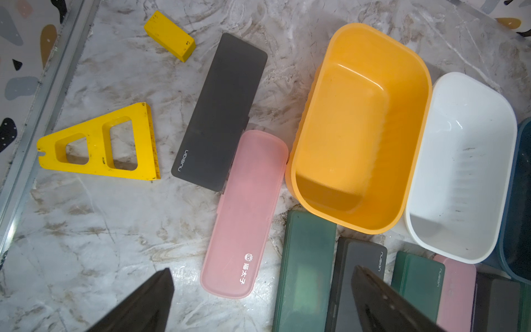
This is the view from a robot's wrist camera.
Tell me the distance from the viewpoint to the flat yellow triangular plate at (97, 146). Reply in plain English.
The flat yellow triangular plate at (97, 146) has a depth from the camera of 22.9 centimetres.
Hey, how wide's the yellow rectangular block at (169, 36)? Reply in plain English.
A grasp on the yellow rectangular block at (169, 36) requires a jaw opening of about 3.4 centimetres.
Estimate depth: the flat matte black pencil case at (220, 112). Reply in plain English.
Looking through the camera, the flat matte black pencil case at (220, 112) is about 24.9 centimetres away.
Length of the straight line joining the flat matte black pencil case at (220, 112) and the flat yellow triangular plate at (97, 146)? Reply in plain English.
The segment joining the flat matte black pencil case at (220, 112) and the flat yellow triangular plate at (97, 146) has a length of 15.5 centimetres.
